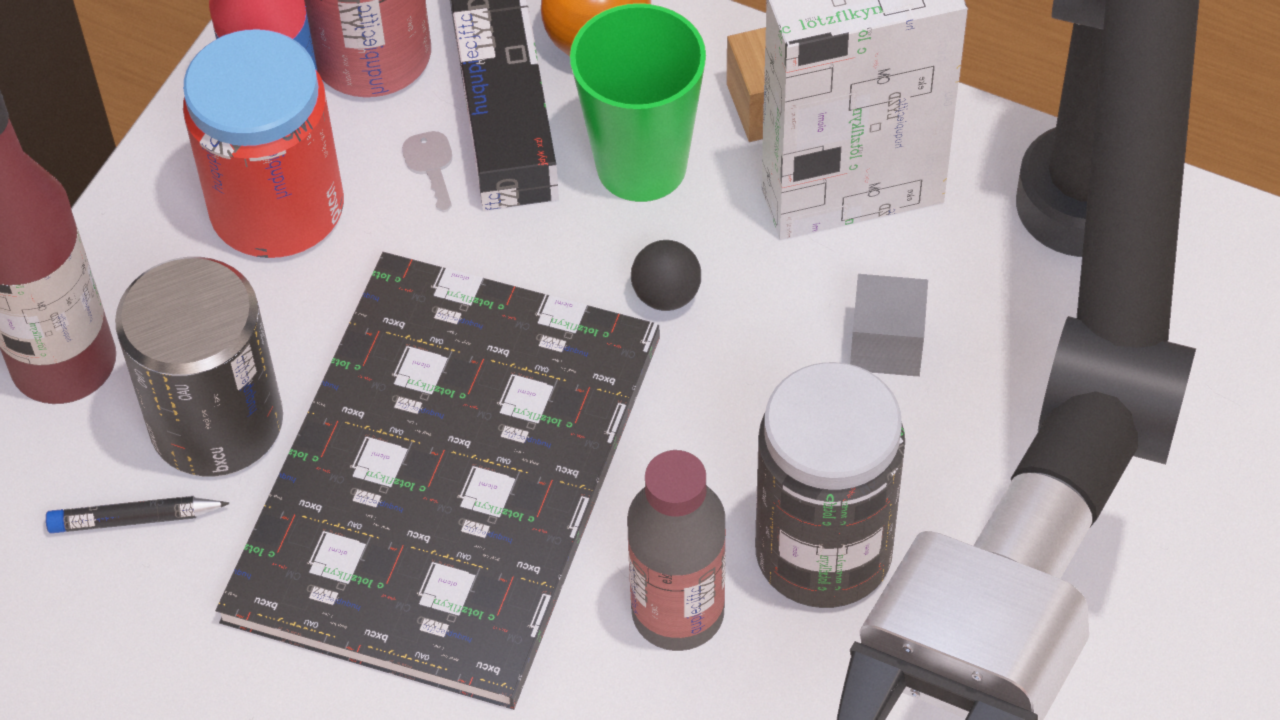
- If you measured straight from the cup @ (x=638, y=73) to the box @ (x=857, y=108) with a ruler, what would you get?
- approximately 0.15 meters
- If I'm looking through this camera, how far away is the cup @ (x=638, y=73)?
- approximately 1.59 meters
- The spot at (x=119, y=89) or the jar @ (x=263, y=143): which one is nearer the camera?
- the jar @ (x=263, y=143)
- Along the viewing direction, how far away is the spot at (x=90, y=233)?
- approximately 1.59 meters
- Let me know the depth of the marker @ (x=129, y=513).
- approximately 1.48 meters
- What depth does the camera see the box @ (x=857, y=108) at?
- approximately 1.50 meters
